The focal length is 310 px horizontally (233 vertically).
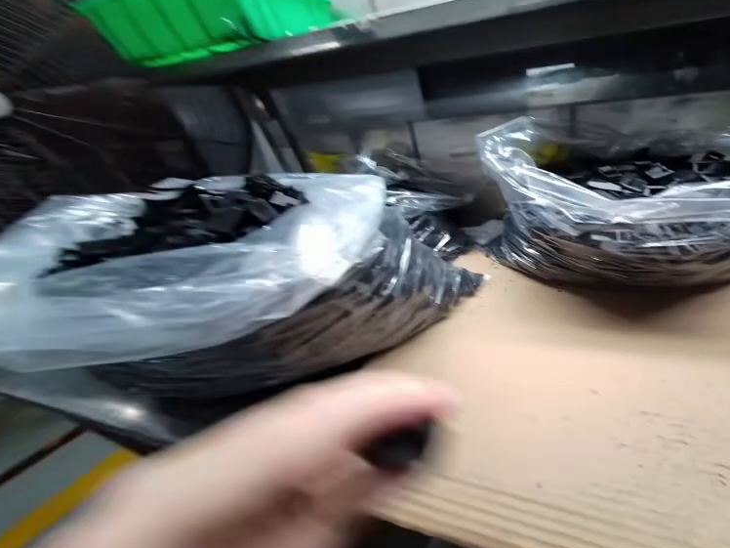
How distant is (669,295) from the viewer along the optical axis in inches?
10.56

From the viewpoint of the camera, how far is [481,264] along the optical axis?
45.3 centimetres

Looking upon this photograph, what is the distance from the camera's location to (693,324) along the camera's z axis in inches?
8.72

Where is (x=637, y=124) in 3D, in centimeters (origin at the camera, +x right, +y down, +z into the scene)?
(36.3, -27.7, 32.2)

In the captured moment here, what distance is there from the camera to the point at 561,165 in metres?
0.409

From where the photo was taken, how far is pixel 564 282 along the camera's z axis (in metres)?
0.347

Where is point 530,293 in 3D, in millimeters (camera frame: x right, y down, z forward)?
(200, 35, 349)

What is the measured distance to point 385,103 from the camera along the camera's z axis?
57.5 cm

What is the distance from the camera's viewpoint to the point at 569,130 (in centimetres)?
37.6

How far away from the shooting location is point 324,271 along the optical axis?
0.198 meters

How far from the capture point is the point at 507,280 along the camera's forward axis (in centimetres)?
39.0
